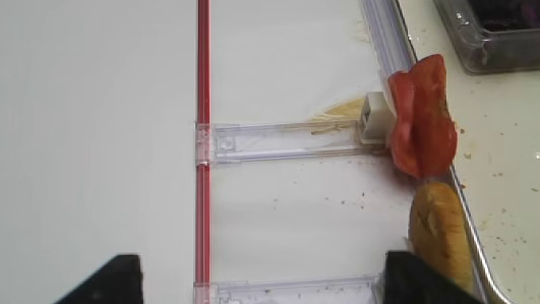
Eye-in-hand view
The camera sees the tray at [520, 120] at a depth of 16.3 inches.
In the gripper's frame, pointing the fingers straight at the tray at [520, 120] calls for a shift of 8.5 inches to the right and 1.6 inches down.
